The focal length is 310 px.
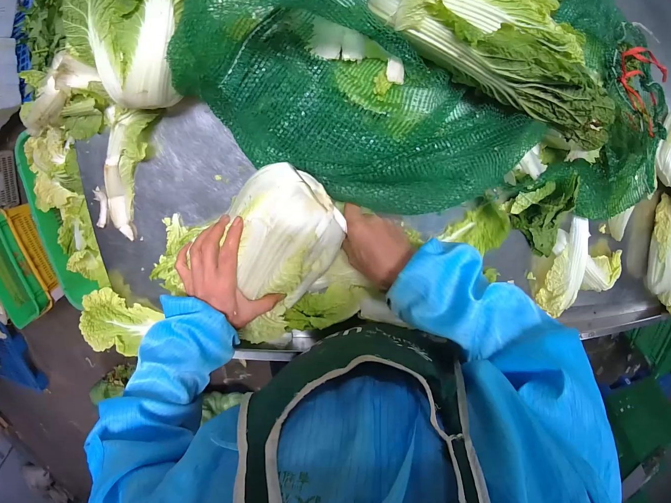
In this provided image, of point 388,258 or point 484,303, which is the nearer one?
point 484,303

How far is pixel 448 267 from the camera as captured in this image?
31.3 cm

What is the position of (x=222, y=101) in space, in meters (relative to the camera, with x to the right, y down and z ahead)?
(-0.118, -0.169, 0.295)

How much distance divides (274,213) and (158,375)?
0.232 metres

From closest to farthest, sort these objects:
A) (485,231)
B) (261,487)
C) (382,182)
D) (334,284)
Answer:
(261,487) < (382,182) < (485,231) < (334,284)

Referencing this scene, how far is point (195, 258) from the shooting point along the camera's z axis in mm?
346

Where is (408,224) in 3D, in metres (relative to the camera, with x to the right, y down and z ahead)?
(0.102, -0.038, 0.422)

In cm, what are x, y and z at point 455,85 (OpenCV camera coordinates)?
(15.0, -19.9, 31.3)

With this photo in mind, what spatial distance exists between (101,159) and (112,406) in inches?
14.12

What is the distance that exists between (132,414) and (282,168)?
1.079 ft

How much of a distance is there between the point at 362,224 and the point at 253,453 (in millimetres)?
262

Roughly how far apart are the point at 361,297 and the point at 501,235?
0.700 feet

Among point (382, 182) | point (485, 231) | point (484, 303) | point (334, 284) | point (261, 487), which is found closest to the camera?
point (261, 487)

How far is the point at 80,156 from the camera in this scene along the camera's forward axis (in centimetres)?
35.1

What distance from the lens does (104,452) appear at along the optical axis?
0.190m

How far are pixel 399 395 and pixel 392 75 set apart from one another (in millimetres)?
308

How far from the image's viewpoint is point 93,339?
39.9 cm

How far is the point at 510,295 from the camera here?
29.6 centimetres

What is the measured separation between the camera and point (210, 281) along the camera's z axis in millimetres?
341

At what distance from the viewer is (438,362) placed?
0.997 ft

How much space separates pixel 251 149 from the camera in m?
0.358

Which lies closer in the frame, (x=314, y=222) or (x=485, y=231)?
(x=314, y=222)

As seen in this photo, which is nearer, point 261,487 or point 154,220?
point 261,487
